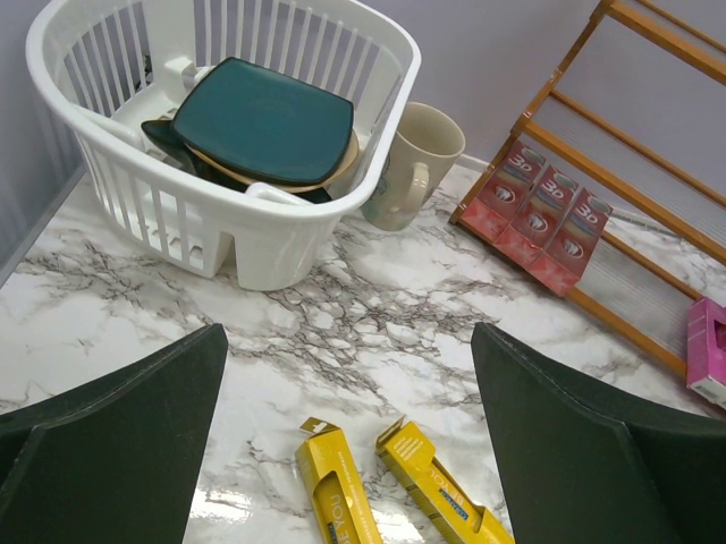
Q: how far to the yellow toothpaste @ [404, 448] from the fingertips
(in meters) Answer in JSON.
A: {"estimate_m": 0.277}
